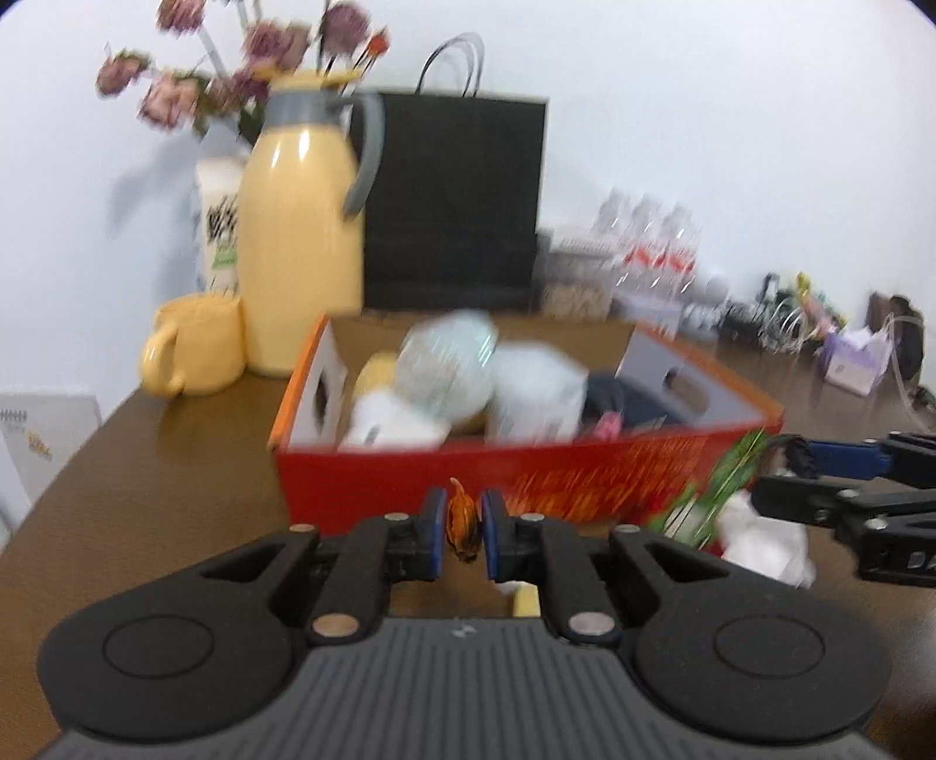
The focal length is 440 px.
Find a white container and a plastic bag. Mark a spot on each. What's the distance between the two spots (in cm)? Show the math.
White container: pixel (538, 392), depth ≈ 25.0 cm
Plastic bag: pixel (450, 368), depth ≈ 25.3 cm
Difference across the image ≈ 5.3 cm
Depth difference = 25.3 − 25.0 = 0.3 cm
Straight-line distance = √(difference across the image² + depth difference²) = √(5.3² + 0.3²) = 5.3 cm
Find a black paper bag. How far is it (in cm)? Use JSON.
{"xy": [450, 204], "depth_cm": 52.8}
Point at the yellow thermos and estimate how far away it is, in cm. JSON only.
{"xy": [300, 252], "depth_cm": 38.5}
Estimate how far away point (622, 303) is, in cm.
60.9
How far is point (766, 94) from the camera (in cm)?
57.6
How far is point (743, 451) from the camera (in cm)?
25.3
